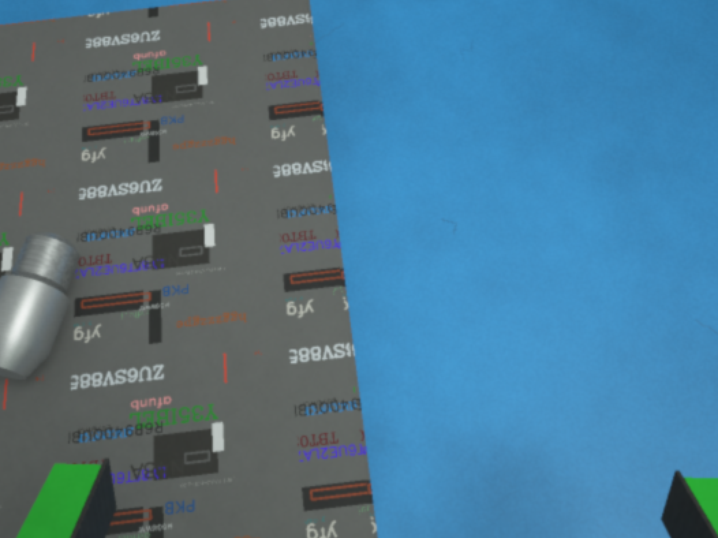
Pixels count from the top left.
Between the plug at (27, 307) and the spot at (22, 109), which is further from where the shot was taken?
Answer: spot at (22, 109)
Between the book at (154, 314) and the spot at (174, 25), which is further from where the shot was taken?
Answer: spot at (174, 25)
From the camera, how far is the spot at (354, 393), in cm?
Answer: 17.5
